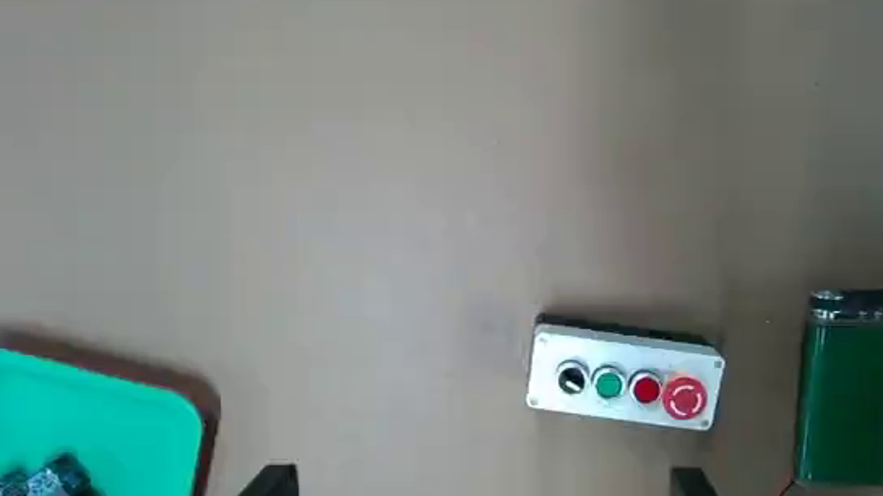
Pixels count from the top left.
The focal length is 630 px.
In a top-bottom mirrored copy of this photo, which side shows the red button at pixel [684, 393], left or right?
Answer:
right
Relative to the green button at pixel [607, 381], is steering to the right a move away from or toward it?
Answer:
toward
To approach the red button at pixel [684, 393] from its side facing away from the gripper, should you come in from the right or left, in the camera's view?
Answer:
right
